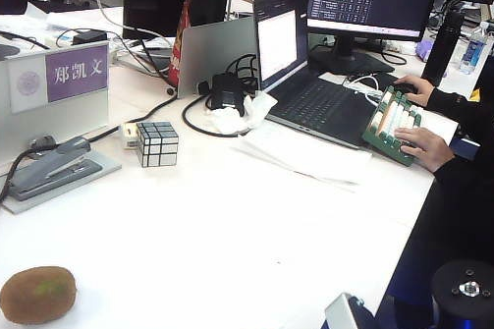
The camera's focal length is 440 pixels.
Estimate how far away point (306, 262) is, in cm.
65.7
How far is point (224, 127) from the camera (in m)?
0.95
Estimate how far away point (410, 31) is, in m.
1.69
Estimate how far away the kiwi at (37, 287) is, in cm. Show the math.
True size ≈ 5.7 cm
Edge pixels: (37, 267), (37, 323)
Size in the image = 323 - 267 = 56 px
Depth = focal length * true size / size in the image = 440 * 5.7 / 56 = 44.8 cm
